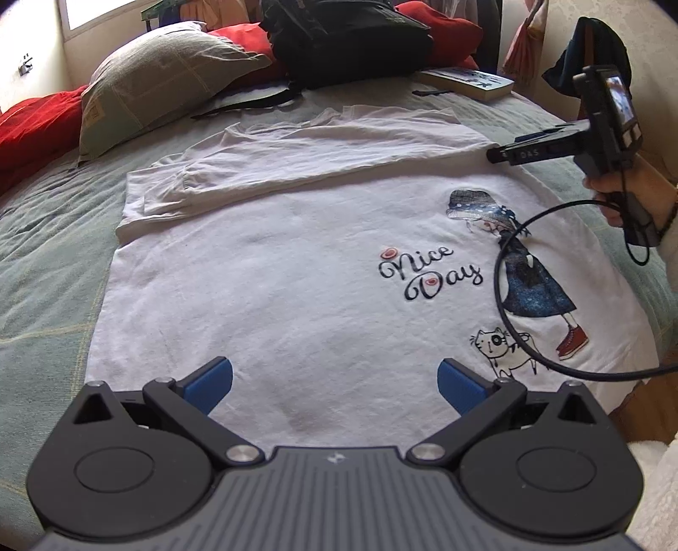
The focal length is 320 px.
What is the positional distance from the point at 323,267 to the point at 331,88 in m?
0.518

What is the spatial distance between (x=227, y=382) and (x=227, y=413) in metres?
0.043

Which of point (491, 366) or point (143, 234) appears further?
point (143, 234)

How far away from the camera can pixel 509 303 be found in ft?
0.674

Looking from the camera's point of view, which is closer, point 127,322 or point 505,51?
point 127,322

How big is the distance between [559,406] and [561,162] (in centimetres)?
48.3

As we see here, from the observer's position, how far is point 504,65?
1506 mm

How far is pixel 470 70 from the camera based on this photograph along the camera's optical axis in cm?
70.2

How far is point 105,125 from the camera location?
0.455 m

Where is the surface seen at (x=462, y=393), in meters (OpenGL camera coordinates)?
(0.050, -0.042, -0.113)

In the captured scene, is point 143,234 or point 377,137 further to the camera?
point 377,137

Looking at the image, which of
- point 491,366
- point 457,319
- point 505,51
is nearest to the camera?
point 491,366

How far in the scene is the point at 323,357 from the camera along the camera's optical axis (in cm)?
18.3

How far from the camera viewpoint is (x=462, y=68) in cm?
72.5

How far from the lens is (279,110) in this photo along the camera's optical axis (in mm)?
481

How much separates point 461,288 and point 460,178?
0.508ft

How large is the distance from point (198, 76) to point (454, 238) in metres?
0.594

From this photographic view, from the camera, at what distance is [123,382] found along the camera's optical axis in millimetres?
168

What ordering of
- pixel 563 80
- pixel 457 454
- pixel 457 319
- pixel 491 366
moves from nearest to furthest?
pixel 457 454, pixel 491 366, pixel 457 319, pixel 563 80

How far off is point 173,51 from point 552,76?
52.15 inches

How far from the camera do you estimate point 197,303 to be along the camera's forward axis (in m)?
0.210

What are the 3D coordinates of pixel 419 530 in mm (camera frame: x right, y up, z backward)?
(14, -40, -39)

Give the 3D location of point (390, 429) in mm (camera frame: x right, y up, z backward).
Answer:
(30, -78, -158)
